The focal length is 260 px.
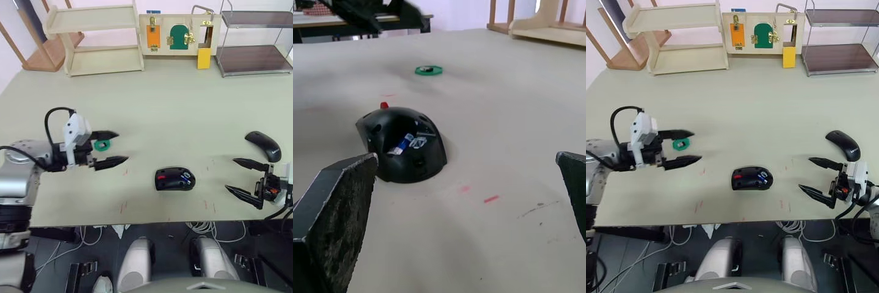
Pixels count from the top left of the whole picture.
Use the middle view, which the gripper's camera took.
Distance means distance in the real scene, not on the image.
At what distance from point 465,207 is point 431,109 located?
6.55 inches

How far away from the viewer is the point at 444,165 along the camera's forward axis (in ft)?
0.70

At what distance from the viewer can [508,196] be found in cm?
18.2

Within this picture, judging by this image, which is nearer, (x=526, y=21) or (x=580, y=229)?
(x=580, y=229)

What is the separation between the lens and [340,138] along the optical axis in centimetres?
25.8

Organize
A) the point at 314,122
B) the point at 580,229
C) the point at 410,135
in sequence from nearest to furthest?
the point at 580,229 → the point at 410,135 → the point at 314,122

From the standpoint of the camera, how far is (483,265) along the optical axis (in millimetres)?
135

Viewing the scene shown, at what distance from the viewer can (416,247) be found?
0.480ft

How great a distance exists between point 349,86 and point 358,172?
0.35 meters

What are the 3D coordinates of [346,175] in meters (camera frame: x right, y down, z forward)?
(-0.026, 0.008, 0.074)

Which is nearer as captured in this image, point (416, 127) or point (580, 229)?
point (580, 229)

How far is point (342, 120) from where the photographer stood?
29.4 cm

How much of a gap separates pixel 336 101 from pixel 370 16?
0.377 ft

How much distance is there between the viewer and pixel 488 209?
172 mm

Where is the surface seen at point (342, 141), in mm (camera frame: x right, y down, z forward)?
(-93, -4, 253)

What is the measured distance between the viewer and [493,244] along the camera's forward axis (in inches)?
5.79
